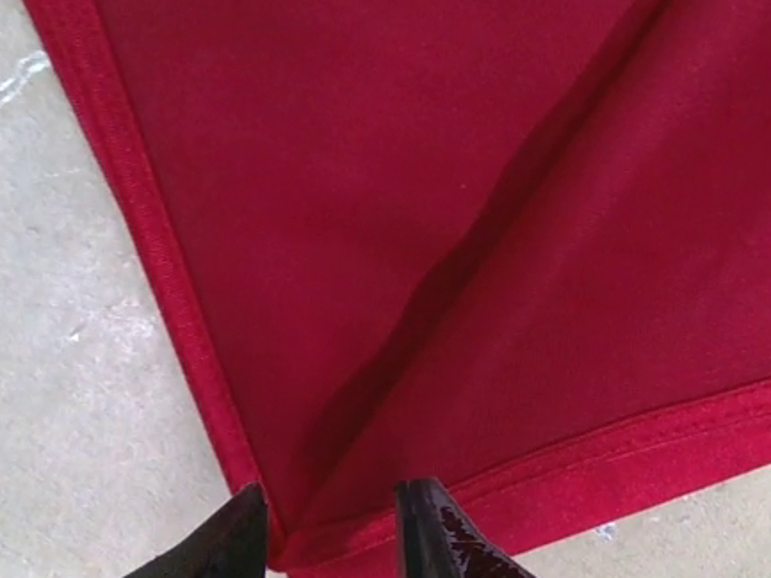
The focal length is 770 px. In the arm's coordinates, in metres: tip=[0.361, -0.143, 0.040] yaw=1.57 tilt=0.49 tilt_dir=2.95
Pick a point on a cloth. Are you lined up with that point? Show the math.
Cloth: at (606, 208)
Going straight down, the gripper lands at: (338, 451)
Offset right in the picture ≈ 0.056 m
Offset up in the picture ≈ 0.051 m
Picture right, in the arm's axes = (cos(yaw), sin(yaw)) = (cos(1.57), sin(1.57)) = (0.001, 1.000)
Picture up, in the arm's axes = (-sin(yaw), cos(yaw)) = (-1.000, 0.001)
Move = offset right * picture right + offset up * picture up = 0.056 * (0.001, 1.000) + 0.051 * (-1.000, 0.001) = (-0.051, 0.056) m
New position = tip + move = (0.361, -0.143) + (-0.051, 0.056) = (0.310, -0.087) m
Length of the move = sqrt((-0.051)^2 + 0.056^2) = 0.076 m
Lined up (within 0.02 m)? 0.076 >= 0.02, so no
